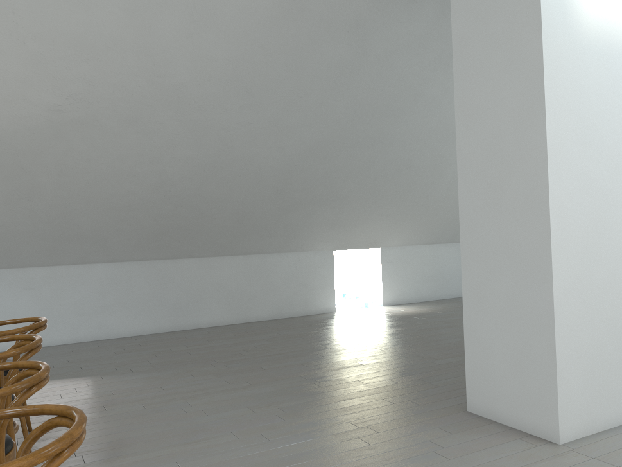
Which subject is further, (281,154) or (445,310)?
(445,310)

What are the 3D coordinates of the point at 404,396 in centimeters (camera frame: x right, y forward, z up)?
(67, 409, -116)

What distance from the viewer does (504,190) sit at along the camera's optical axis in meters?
3.36

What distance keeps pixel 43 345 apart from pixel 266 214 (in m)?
2.96

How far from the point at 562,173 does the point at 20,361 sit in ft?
9.29

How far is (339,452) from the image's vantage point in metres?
3.11

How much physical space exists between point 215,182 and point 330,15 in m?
2.25

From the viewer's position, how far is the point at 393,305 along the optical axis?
29.0 ft

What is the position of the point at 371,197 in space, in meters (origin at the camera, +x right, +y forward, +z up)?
(0.81, 7.53, 0.48)

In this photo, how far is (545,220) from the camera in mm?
3116

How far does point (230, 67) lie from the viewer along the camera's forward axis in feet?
16.6

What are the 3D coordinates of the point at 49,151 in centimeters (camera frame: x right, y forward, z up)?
(-239, 520, 74)

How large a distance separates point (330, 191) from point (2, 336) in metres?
4.53

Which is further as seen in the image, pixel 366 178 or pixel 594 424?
pixel 366 178

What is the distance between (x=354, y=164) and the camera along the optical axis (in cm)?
682

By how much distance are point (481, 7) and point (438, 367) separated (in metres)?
2.91

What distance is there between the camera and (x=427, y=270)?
9187 mm

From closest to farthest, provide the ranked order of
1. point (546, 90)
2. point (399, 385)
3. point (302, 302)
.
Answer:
point (546, 90), point (399, 385), point (302, 302)

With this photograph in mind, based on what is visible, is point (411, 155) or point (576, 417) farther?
point (411, 155)

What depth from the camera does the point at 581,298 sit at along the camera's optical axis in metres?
3.20

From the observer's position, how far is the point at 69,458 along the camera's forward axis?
319 cm

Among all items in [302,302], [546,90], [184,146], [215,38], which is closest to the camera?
[546,90]

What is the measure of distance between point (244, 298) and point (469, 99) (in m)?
4.83
